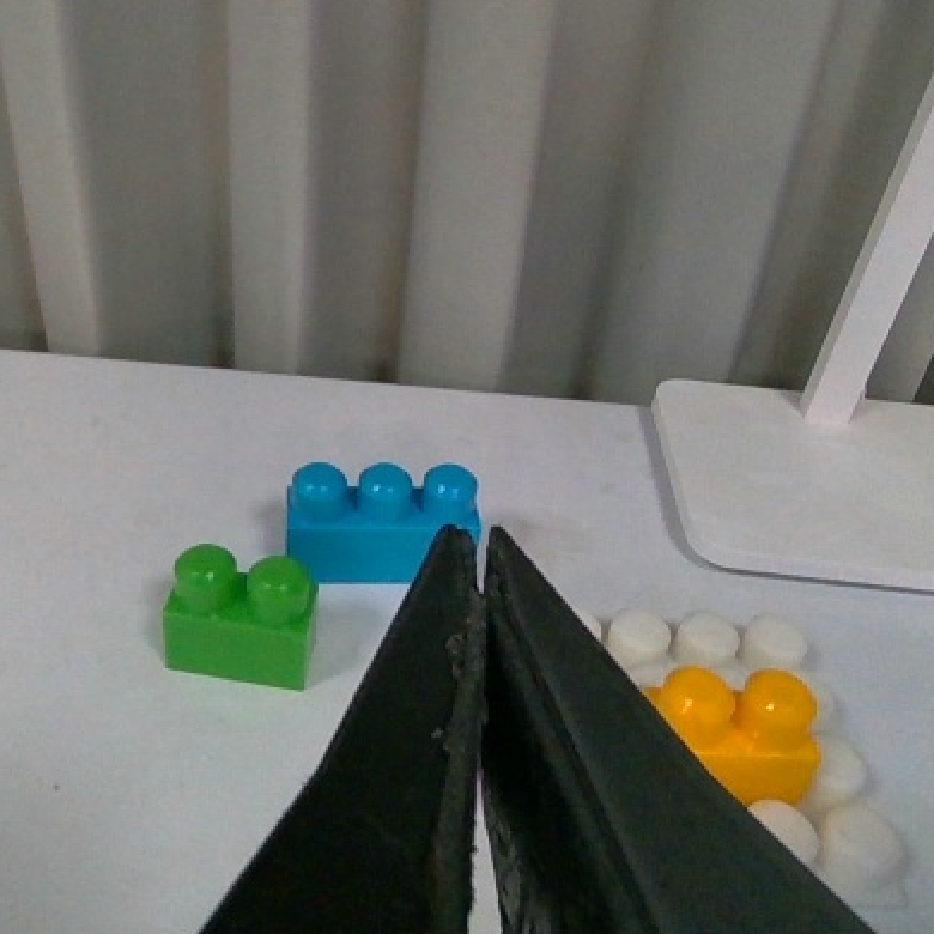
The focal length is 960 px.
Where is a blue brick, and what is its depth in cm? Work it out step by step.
Location: (367, 532)
Opposite edges: (288, 523), (480, 523)
Size in the image = 480 - 288 = 192 px
Actual size: about 9.4 cm
Distance = focal length * actual size / size in the image = 960 * 9.4 / 192 = 47.0 cm
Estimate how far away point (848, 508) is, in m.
0.54
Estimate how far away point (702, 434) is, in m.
0.60
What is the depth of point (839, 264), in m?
0.64
